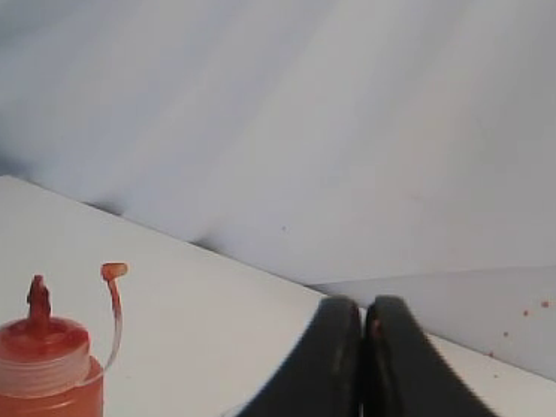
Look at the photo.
[request] is the surface at <127, 145> closer than 60 inches to the camera
[reply] Yes
[request] Is the surface at <90, 124> at a shallower depth than the surface at <337, 2>?
[reply] No
[request] The surface at <209, 72> — depth?
[reply] The surface at <209, 72> sits about 36.7 inches away.
[request] At what distance from the camera does the surface at <414, 57> appear?
[reply] The camera is 29.9 inches from the surface at <414, 57>.
